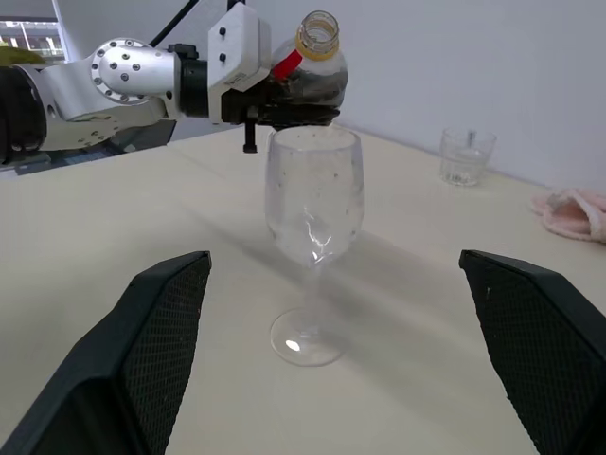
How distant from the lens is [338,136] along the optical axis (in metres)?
0.265

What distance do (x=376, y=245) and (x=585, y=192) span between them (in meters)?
0.360

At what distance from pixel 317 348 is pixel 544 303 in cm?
26.0

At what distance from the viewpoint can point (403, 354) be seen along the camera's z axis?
1.015 feet

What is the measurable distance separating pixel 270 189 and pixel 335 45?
126 mm

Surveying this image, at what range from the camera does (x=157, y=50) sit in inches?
12.02

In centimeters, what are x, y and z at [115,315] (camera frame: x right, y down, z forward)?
(-3.3, 1.6, 6.7)

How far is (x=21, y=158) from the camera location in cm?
28.2

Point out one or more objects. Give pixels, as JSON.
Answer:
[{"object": "wine glass", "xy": [312, 194]}]

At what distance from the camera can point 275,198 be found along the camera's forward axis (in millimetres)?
255

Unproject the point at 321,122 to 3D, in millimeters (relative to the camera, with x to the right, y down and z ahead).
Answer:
(21, -94, 335)

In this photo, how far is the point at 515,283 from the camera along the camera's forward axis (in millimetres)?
79

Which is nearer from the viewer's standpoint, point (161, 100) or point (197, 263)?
point (197, 263)

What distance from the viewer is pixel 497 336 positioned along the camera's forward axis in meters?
0.085

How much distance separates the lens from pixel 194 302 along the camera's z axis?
3.52 inches

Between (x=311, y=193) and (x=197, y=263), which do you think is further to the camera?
(x=311, y=193)

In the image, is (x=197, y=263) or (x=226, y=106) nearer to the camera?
(x=197, y=263)

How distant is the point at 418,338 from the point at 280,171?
0.197 m
